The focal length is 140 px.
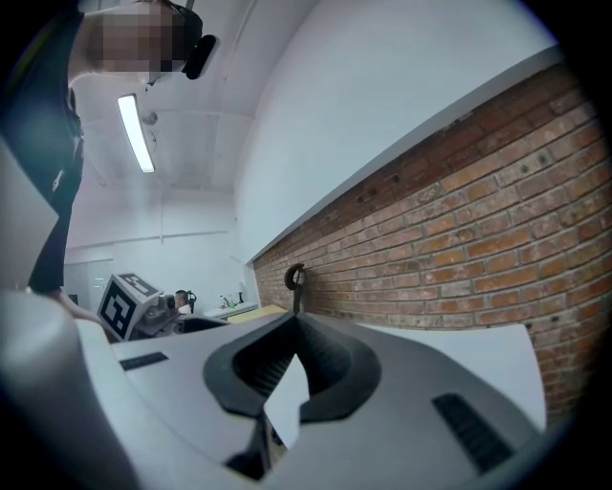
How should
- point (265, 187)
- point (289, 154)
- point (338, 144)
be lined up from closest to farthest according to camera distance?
point (338, 144) < point (289, 154) < point (265, 187)

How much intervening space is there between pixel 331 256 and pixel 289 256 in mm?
521

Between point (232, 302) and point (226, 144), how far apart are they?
2.253 metres

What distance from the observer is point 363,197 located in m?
0.633

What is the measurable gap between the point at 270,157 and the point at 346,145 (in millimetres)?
834

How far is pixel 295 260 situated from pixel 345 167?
2.764 ft

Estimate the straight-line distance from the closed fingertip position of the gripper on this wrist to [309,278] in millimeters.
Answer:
960

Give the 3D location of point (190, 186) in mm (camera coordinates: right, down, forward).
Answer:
(-2098, -1051, 2132)

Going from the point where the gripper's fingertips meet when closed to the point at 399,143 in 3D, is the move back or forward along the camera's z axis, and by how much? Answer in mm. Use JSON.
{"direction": "forward", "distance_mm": 257}

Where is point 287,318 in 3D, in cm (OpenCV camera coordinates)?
(-1.3, 5.4, 9.8)

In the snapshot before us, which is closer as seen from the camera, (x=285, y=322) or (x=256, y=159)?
(x=285, y=322)

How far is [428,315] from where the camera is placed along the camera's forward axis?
417 mm

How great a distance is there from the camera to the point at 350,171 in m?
0.522

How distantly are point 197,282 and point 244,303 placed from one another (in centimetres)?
77.5

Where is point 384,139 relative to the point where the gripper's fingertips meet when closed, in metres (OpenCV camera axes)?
(0.272, -0.401, 0.278)

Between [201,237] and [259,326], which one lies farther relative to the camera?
[201,237]

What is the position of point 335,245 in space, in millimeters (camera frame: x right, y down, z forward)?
(170, 11, 813)

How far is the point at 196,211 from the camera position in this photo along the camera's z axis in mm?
2119

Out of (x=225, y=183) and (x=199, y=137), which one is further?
(x=225, y=183)

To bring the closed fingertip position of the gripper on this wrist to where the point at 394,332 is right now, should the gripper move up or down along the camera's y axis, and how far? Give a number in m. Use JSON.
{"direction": "down", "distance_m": 0.329}

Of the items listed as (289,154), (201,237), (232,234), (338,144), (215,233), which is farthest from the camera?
(232,234)

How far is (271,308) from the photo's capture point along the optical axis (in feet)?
4.989

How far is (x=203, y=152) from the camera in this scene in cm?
171.7

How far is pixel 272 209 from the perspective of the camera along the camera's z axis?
115.3cm

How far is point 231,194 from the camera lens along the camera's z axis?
8.591 feet

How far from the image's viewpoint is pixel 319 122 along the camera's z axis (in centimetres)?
60.7

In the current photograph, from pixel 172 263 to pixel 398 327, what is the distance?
2.645 m
